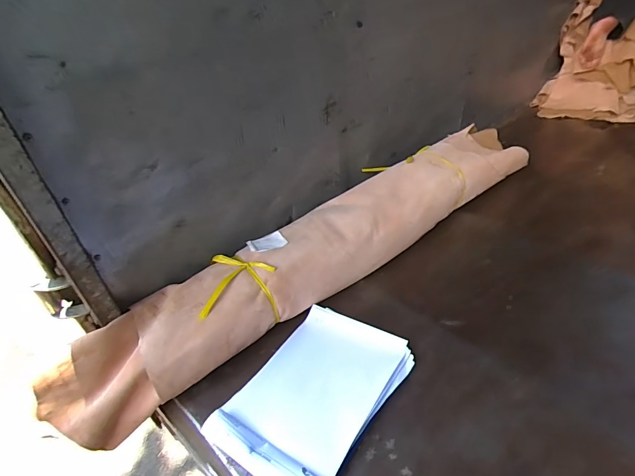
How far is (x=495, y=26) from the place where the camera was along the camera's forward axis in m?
1.196

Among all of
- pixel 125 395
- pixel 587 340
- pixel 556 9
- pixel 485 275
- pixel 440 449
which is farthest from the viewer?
pixel 556 9

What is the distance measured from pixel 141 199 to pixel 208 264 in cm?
18.2

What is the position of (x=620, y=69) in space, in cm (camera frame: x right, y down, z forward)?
(109.5, -60.3, 139.6)

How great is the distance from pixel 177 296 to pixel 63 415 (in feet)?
0.775

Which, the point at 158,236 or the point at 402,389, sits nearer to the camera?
the point at 402,389

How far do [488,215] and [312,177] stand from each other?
473mm

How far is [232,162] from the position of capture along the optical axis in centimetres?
75.2

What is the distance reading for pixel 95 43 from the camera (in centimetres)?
56.5

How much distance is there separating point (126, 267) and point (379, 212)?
0.511 m

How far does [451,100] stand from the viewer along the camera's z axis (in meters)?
1.201

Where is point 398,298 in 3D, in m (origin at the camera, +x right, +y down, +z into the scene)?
(0.169, 0.128, 0.780)

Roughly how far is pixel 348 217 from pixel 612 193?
0.806 meters

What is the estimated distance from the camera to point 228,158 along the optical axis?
741 millimetres

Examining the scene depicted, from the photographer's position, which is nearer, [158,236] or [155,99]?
[155,99]

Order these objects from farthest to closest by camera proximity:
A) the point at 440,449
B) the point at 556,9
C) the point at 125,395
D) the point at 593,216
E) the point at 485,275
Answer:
the point at 556,9
the point at 593,216
the point at 485,275
the point at 125,395
the point at 440,449

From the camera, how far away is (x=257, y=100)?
2.442 ft

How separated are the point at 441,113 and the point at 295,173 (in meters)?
0.583

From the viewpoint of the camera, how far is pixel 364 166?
3.377ft

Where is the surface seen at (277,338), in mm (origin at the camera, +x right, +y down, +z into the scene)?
(-75, 191, 708)

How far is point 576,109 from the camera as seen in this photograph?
1.500 m

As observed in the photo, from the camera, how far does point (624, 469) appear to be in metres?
0.486

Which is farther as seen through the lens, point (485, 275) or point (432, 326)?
point (485, 275)
